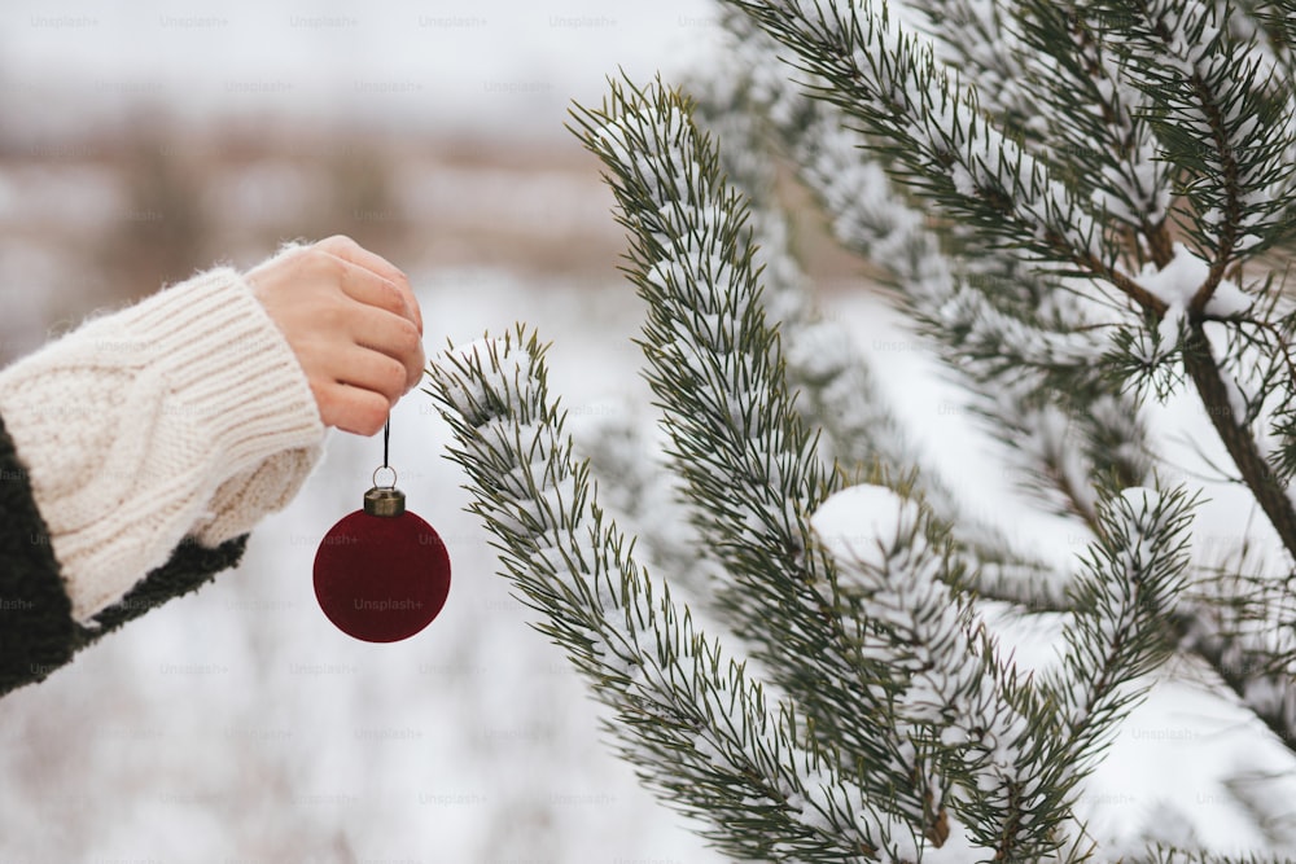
1. how far away is the christmas ornament from the camera in this shot
In mm, please.
553 millimeters
2. Verify: the spot at (55, 561) has smaller depth from the camera than the spot at (1027, 279).
yes
3. Tell me the distance between the christmas ornament @ (382, 566) and the spot at (1027, 279). In mm, please.
402 millimeters
4. Depth estimate for the spot at (525, 476), please. In mm, please.
481 millimeters
5. Need depth of the spot at (718, 251) from the camera. In mm, please.
476 millimeters
